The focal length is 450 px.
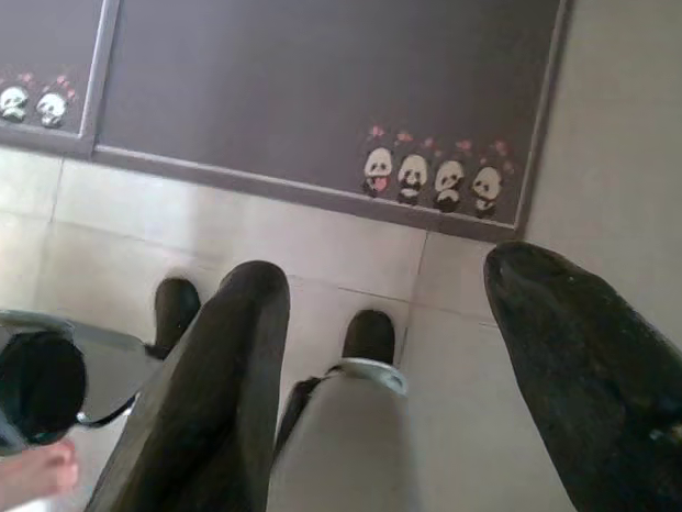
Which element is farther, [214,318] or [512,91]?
[512,91]

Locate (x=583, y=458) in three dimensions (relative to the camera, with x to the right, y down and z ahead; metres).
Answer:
(0.037, 0.031, 0.068)

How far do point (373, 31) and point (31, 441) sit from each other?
1.946ft

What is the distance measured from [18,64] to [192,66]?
27.9 cm

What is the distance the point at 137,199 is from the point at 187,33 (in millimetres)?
253

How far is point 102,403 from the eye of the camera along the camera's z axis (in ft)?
1.290

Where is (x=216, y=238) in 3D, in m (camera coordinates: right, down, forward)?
(-0.183, -0.026, 0.645)

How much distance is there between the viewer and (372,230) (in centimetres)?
62.4

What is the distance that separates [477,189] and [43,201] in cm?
64.8

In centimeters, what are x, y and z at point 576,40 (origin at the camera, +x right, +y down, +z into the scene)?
(31.4, -28.9, 58.2)

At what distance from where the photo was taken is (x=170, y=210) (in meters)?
0.648

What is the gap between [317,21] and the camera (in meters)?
0.610

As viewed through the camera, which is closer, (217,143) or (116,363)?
(116,363)

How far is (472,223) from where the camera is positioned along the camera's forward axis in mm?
611

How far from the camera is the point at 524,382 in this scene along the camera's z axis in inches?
3.39

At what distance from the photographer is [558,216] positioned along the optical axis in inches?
23.38

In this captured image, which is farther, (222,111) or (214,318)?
(222,111)

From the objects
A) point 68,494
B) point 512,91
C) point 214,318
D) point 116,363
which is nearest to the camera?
point 214,318

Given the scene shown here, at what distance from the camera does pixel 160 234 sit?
651 millimetres

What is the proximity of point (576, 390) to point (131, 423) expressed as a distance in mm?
66

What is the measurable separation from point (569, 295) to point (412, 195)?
0.555 meters

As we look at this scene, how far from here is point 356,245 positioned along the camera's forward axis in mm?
627

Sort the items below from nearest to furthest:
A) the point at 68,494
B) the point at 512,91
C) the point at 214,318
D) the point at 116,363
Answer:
the point at 214,318 < the point at 116,363 < the point at 512,91 < the point at 68,494
